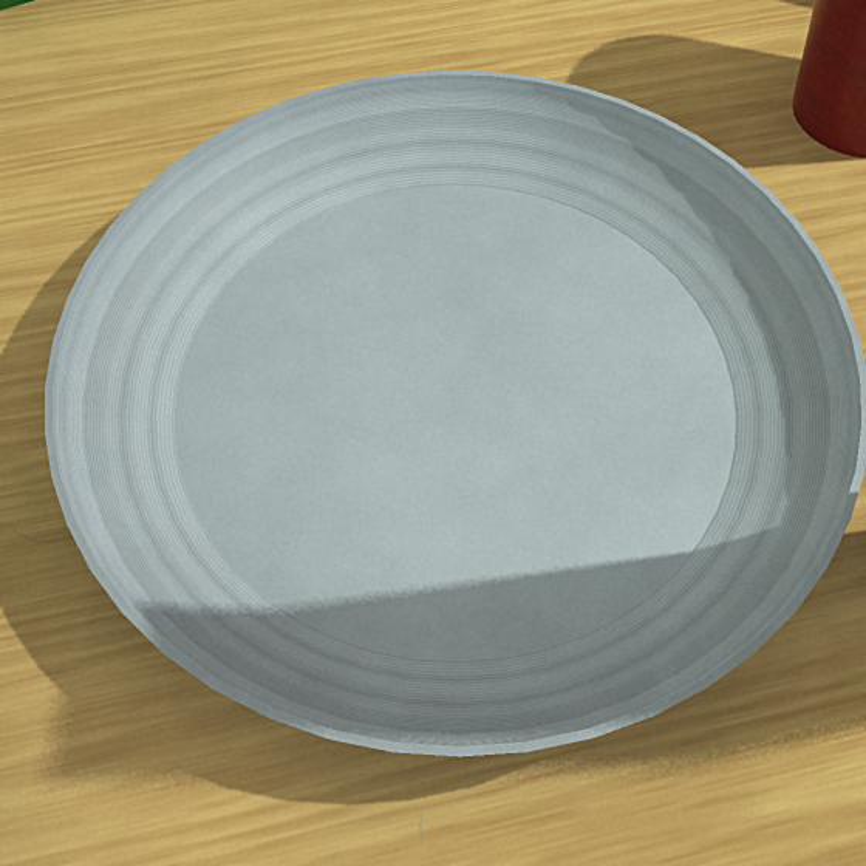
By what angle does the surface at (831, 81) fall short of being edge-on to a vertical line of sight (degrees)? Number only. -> 7
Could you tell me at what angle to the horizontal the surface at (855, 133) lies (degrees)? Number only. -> 83
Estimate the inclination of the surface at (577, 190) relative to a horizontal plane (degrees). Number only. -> 29
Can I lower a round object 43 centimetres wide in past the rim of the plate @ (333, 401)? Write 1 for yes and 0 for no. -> 0
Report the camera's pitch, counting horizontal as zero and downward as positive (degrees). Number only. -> 59
